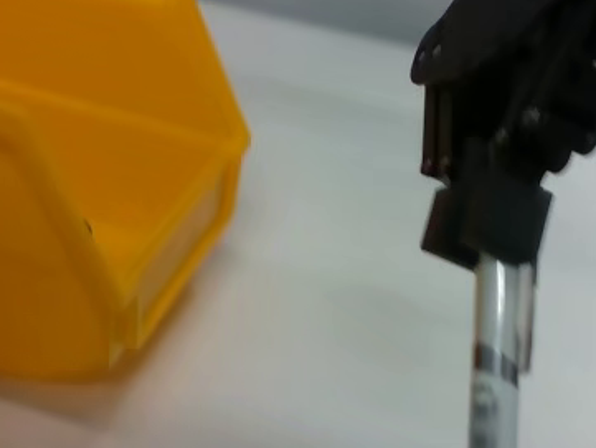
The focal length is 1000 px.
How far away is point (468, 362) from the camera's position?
1.433 ft

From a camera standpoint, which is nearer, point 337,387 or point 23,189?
point 23,189

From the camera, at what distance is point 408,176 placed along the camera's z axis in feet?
1.895

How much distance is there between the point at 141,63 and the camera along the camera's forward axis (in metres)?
0.436

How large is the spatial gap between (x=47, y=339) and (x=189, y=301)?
9.2 centimetres

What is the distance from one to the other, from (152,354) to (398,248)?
15.4 cm

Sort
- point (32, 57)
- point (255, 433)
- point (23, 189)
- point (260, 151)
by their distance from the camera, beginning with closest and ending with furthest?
point (23, 189)
point (255, 433)
point (32, 57)
point (260, 151)

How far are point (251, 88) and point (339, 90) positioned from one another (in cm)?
5.9

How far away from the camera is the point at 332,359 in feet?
1.393

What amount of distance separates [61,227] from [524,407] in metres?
0.205

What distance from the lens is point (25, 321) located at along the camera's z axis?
0.363m

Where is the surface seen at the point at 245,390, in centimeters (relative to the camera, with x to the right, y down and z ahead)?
(-2.1, 6.7, 40.0)

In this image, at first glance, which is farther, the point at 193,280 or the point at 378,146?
the point at 378,146

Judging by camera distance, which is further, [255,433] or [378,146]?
[378,146]

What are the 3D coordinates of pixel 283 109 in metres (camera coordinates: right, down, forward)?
(-0.009, -0.071, 0.630)

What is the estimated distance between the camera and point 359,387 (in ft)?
1.348

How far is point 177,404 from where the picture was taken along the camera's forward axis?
1.272 feet

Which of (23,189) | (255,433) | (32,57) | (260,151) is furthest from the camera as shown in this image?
(260,151)

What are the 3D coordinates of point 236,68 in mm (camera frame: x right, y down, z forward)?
(-40, -103, 672)

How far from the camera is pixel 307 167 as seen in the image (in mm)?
569

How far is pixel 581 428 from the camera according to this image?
0.409m

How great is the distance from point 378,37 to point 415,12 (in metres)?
0.036

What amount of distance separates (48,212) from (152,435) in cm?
9.6
